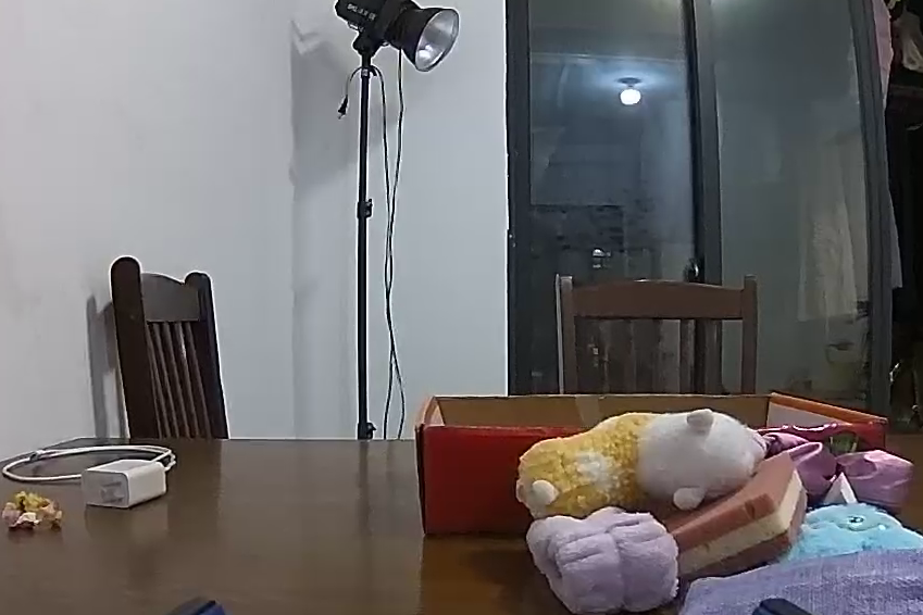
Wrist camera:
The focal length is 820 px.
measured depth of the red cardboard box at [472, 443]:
0.508 m.
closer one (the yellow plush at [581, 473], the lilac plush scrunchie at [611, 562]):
The lilac plush scrunchie.
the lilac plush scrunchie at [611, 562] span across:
0.065 m.
